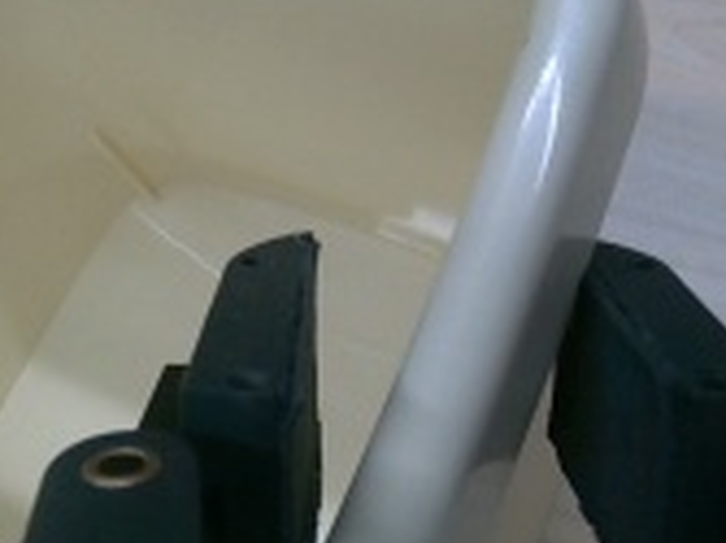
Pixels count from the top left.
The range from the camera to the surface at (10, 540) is twenty-four centimetres.
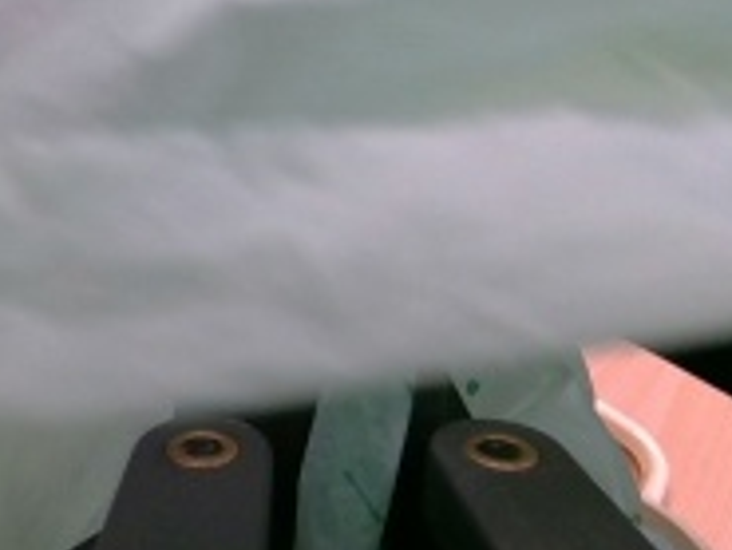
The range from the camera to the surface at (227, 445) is seven centimetres.
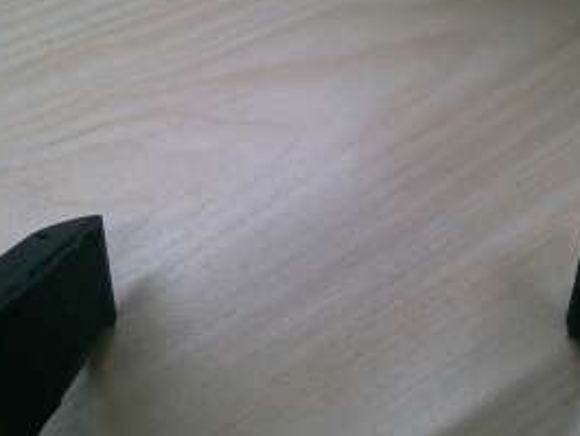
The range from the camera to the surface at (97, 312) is eight centimetres.
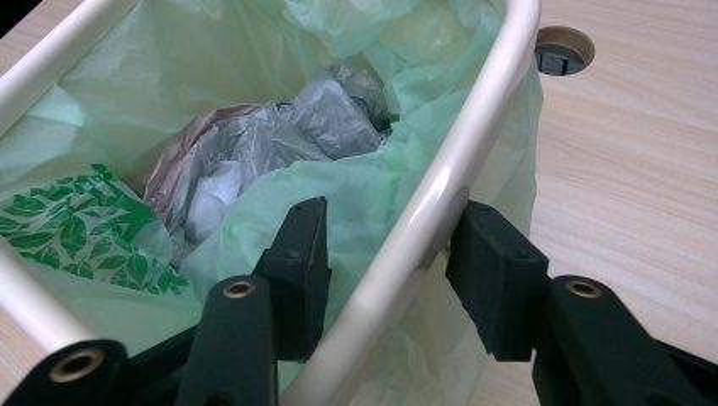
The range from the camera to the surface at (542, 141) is twenty-four centimetres.
